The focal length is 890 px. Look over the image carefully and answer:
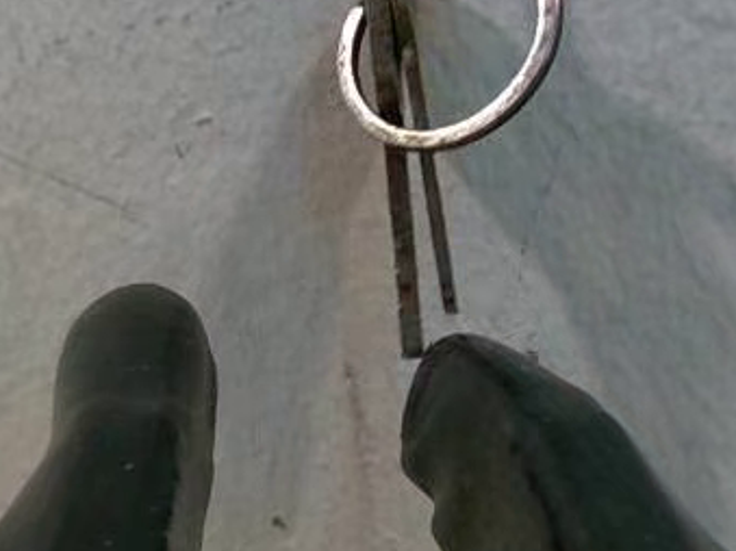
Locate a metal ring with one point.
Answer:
(450, 42)

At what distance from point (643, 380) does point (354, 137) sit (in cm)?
5.8

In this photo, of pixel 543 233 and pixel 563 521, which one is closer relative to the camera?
pixel 563 521

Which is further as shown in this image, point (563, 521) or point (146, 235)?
point (146, 235)

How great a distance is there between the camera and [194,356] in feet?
0.321

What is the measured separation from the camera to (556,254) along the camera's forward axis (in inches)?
5.37

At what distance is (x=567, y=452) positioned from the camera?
0.074m

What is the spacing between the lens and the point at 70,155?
14.0 cm

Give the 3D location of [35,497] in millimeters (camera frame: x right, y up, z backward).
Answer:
(-26, -17, -66)

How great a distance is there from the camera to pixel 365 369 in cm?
14.7

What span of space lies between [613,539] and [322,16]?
0.286ft

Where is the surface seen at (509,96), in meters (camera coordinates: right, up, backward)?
(0.019, 0.025, -0.128)

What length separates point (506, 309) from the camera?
14.0 cm

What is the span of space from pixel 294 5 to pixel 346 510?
0.086 metres

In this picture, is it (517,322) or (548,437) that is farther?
(517,322)

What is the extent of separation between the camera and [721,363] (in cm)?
13.9

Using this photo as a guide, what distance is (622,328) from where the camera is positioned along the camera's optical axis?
13.9 cm

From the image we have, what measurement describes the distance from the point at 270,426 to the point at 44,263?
0.048 meters
